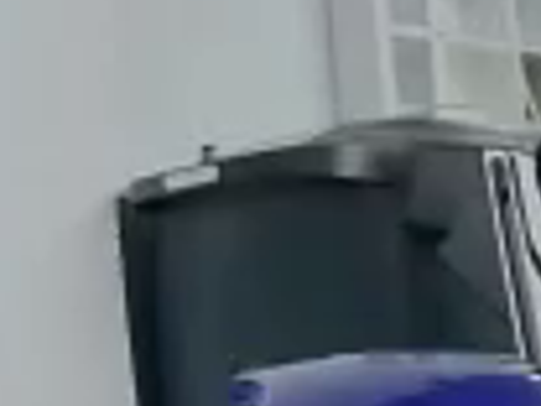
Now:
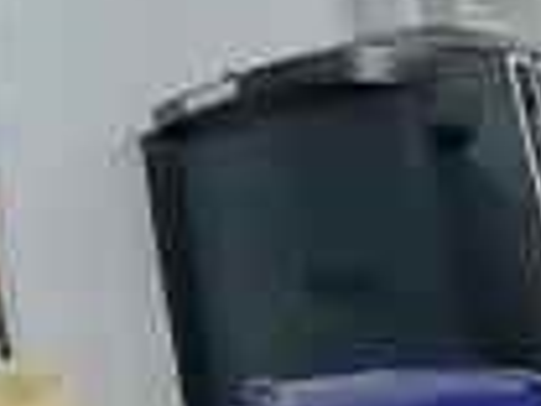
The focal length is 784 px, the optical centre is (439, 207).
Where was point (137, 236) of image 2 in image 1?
[108, 303]
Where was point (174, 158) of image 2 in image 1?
[149, 229]
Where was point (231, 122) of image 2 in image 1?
[209, 202]
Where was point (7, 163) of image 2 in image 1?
out of view
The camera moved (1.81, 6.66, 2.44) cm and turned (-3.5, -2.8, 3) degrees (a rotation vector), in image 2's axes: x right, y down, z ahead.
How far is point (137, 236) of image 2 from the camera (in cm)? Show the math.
Same point in image 1: (108, 303)
Lens distortion: too large to triangulate
Estimated depth ≈ 127.4 cm
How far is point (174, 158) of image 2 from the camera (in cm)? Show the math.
Same point in image 1: (149, 229)
Lens distortion: too large to triangulate
Estimated depth ≈ 127.6 cm
